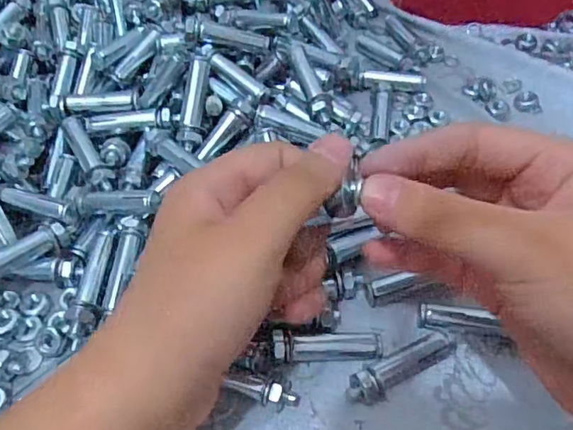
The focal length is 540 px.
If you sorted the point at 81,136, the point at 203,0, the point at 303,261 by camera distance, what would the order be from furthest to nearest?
the point at 203,0 → the point at 81,136 → the point at 303,261

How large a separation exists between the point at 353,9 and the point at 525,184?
270mm

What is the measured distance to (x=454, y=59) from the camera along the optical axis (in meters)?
0.396

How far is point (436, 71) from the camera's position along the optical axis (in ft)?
1.276

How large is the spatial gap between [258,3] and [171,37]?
0.081 meters

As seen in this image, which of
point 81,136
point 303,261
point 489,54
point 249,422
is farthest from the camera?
point 489,54

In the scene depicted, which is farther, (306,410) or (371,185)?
(306,410)

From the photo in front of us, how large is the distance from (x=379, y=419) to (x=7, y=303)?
7.33 inches

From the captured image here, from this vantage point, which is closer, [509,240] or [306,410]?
[509,240]

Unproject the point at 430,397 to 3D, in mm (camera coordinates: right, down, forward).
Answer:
(64, 81, 246)

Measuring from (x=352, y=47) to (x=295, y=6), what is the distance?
52 mm

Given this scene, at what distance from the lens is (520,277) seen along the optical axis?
0.166 m

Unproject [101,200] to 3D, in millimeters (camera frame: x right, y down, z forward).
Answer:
(-99, -8, 286)

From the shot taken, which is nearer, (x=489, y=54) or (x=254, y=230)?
(x=254, y=230)

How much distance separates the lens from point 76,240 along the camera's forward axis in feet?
0.902

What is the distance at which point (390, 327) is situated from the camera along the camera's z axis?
0.863 feet

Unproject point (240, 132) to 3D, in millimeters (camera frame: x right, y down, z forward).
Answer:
(-26, -46, 299)

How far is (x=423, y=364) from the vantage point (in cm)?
25.0

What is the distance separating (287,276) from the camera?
0.199 m

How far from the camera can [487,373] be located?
9.92 inches

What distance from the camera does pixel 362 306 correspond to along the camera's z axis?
27.1 cm

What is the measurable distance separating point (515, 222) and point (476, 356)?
111 mm
